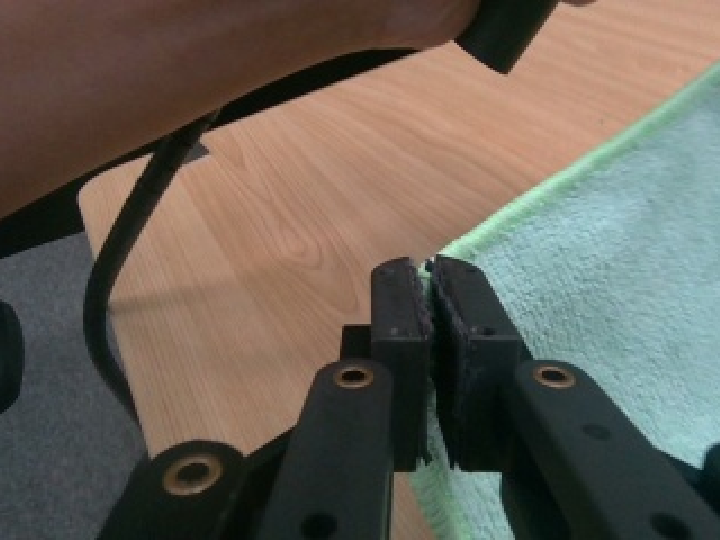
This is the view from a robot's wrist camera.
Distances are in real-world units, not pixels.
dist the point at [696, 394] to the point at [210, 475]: 149 millimetres.
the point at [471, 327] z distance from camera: 76 millimetres.
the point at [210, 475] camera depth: 56 millimetres.
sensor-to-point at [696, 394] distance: 144 millimetres.
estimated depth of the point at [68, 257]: 1326 millimetres.
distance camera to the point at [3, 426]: 977 millimetres.
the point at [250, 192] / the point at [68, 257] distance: 1239 millimetres.
